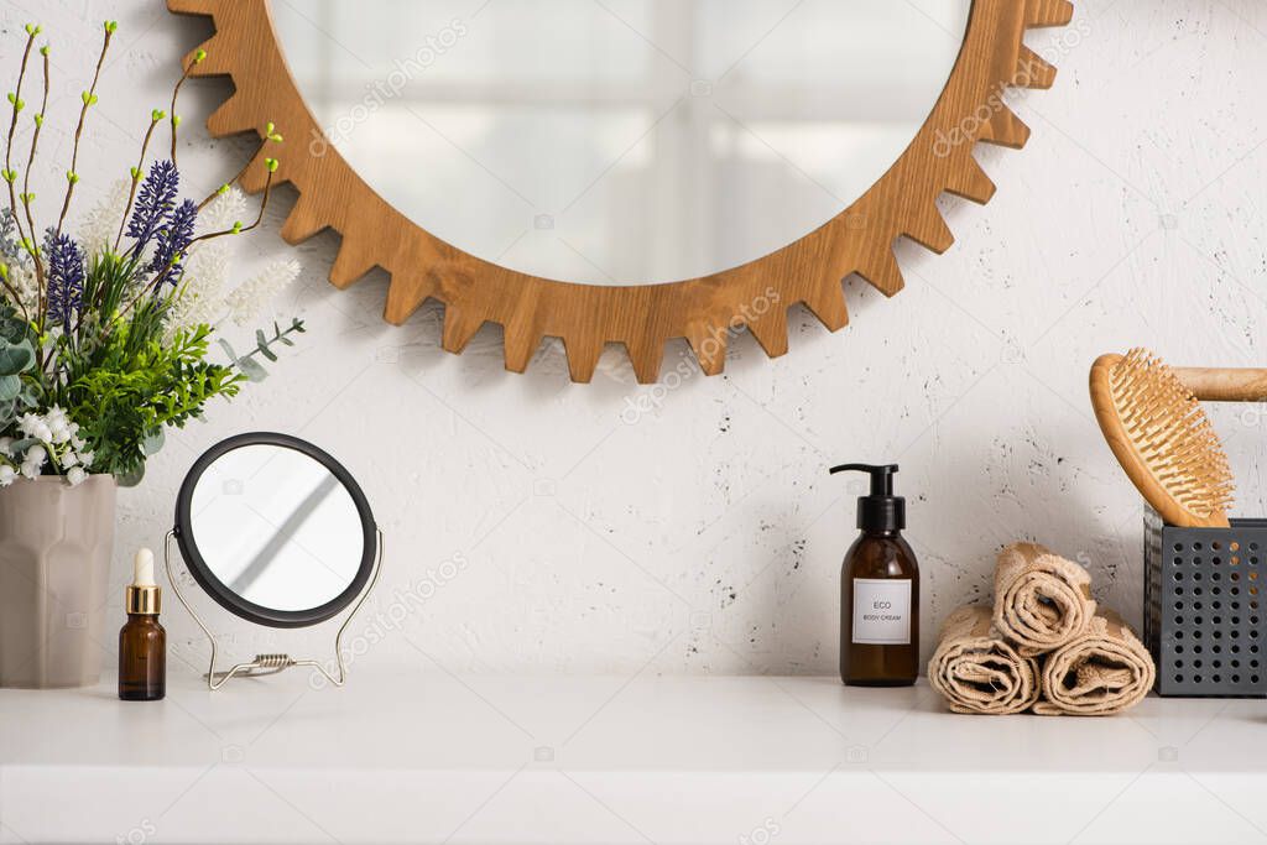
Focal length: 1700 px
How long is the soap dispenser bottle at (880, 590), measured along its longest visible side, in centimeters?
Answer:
Around 14.9 cm
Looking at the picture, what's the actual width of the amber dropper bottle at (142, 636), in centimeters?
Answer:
Around 3.0 cm
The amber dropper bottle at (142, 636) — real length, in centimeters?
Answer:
Around 9.8 cm
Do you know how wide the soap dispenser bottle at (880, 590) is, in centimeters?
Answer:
Around 5.2 cm
